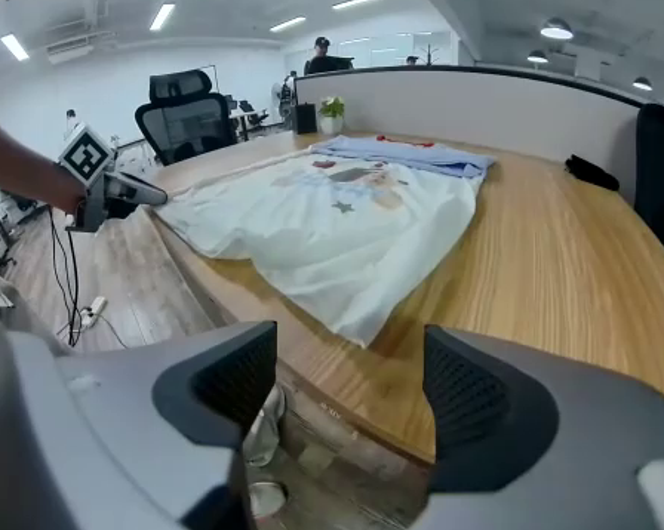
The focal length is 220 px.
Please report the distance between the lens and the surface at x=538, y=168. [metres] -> Measured from the camera, the surface at x=538, y=168 is 0.397m away.
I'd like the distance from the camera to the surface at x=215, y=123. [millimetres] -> In this image, the depth of the surface at x=215, y=123 is roughly 1030mm.
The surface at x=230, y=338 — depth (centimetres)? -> In camera coordinates, the surface at x=230, y=338 has a depth of 8.1cm.
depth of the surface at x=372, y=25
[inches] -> In camera coordinates, the surface at x=372, y=25 has a depth of 123.8in.
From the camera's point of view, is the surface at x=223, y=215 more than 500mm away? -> no
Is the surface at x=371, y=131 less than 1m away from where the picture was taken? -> yes
